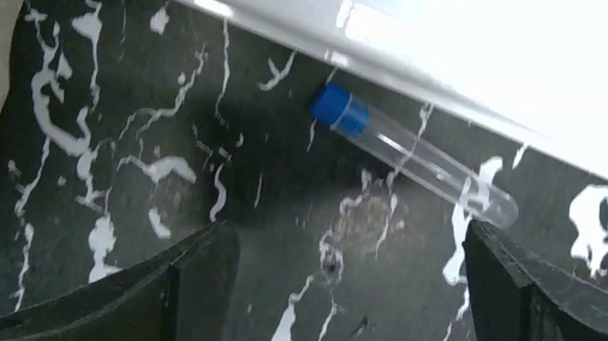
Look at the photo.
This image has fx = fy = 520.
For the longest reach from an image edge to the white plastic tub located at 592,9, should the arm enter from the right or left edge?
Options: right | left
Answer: left
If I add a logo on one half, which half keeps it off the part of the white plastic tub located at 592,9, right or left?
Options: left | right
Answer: left
